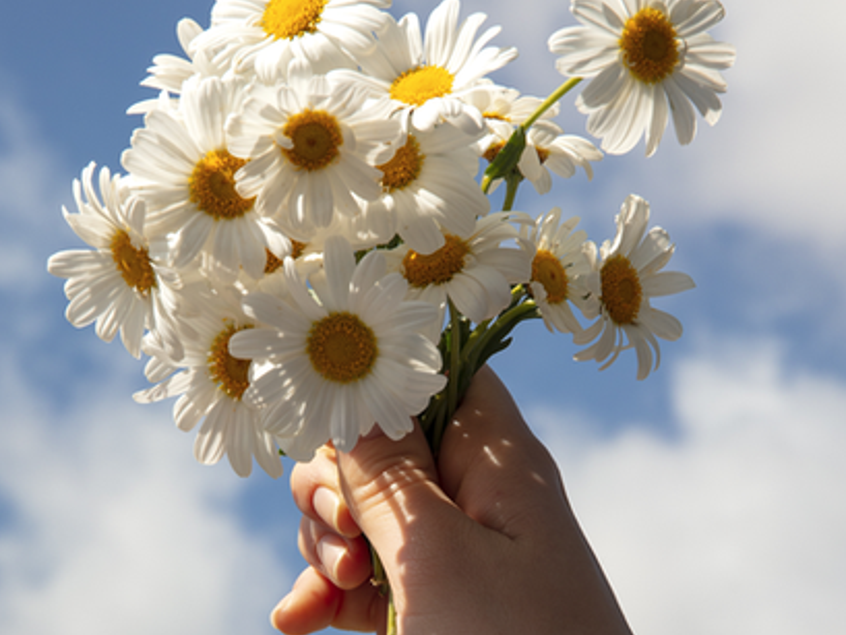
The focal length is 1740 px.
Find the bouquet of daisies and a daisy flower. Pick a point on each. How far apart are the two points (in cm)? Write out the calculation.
Bouquet of daisies: at (379, 195), depth ≈ 43.6 cm
Daisy flower: at (644, 46), depth ≈ 47.3 cm
Offset in the image plane ≈ 8.5 cm
Depth offset = 47.3 - 43.6 = 3.7 cm
Total distance = √(offset in the image plane² + depth offset²) = √(8.5² + 3.7²) = 9.3 cm
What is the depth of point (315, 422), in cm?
45.0
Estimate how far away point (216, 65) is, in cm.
46.2
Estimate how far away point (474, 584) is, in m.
0.46
